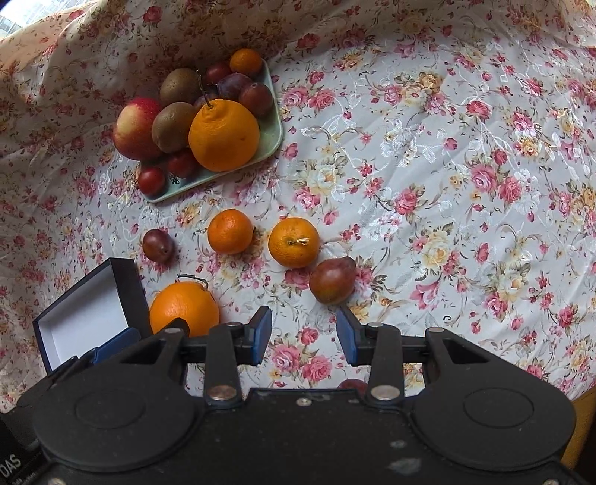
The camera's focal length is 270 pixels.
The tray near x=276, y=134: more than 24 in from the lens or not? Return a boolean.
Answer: false
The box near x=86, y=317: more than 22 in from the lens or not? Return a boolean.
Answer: false
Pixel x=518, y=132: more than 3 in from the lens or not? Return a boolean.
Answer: true
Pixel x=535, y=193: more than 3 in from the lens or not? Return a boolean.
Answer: true
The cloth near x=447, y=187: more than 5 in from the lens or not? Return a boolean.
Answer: true
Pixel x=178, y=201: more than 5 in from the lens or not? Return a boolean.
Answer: true
